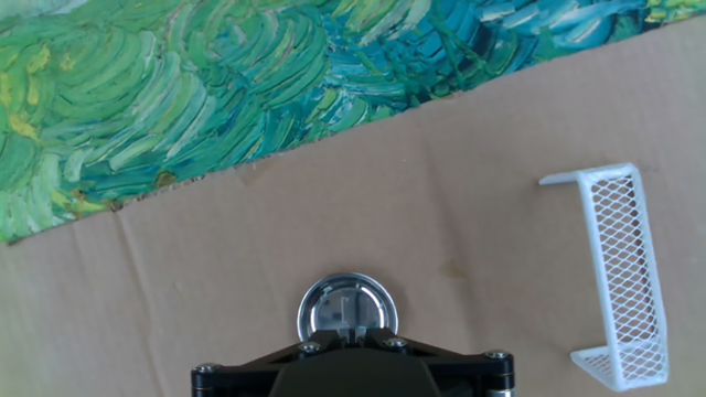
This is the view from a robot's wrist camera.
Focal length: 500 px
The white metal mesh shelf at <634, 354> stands 6.9 cm high.
